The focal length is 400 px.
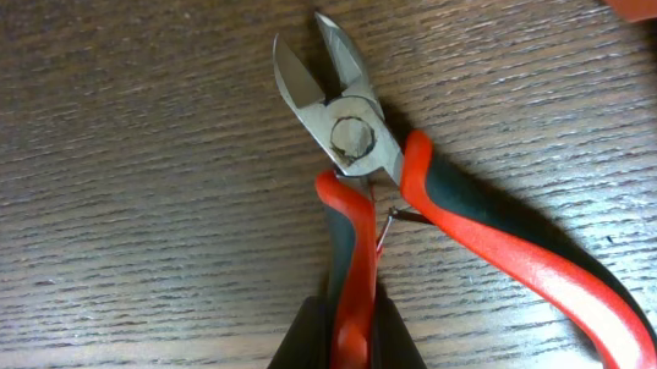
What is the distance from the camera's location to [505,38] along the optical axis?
0.073 metres

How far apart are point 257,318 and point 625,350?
8.5 centimetres

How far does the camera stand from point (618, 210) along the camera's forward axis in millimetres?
82

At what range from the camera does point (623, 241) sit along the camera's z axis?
0.277ft

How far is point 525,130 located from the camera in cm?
7.9

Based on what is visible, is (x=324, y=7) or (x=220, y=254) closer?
(x=324, y=7)

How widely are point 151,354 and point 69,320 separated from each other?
0.024 m

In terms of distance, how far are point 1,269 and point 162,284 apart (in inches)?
1.75

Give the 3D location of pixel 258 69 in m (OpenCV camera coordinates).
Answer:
(-0.014, -0.024, 0.081)

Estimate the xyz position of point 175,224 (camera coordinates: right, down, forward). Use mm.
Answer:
(-37, 9, 97)

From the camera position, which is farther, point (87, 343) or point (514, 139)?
point (87, 343)

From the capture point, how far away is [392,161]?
2.94 inches

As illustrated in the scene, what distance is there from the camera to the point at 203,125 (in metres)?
0.087

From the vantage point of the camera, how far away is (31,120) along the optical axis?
9.2 centimetres

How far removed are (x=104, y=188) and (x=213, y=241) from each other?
0.028 metres

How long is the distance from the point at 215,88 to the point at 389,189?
4.3 cm

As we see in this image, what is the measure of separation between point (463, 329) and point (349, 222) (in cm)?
4.3

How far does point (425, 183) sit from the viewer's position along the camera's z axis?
0.076m

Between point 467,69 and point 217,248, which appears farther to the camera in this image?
point 217,248

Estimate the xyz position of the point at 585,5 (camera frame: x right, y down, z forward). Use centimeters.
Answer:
(4.7, -3.3, 7.0)

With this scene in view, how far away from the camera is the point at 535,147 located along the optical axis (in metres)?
0.080
